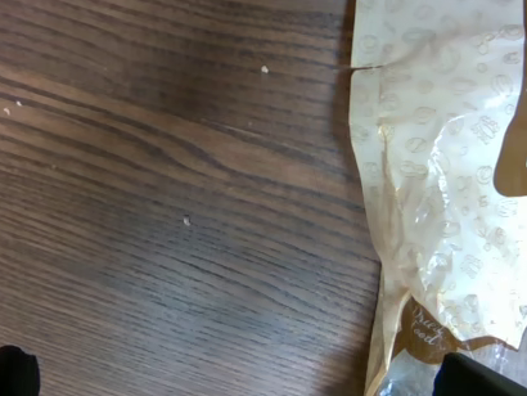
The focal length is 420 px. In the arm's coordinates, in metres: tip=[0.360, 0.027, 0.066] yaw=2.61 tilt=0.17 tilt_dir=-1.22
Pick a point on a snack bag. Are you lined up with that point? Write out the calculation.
Snack bag: pixel (450, 172)
Where the gripper would land: (254, 246)
Gap right in the picture: about 0.057 m
Gap up in the picture: about 0.038 m
Picture right, in the arm's axes = (cos(yaw), sin(yaw)) = (cos(2.61), sin(2.61)) = (-0.862, 0.507)
Picture up, in the arm's axes = (-sin(yaw), cos(yaw)) = (-0.507, -0.862)
Move = gap right * picture right + gap up * picture up = 0.057 * (-0.862, 0.507) + 0.038 * (-0.507, -0.862) = (-0.068, -0.004) m
New position = tip + move = (0.360, 0.027) + (-0.068, -0.004) = (0.292, 0.023) m
Distance to move = sqrt((-0.068)^2 + (-0.004)^2) = 0.068 m
Lined up (within 0.02 m)? 0.068 >= 0.02, so no
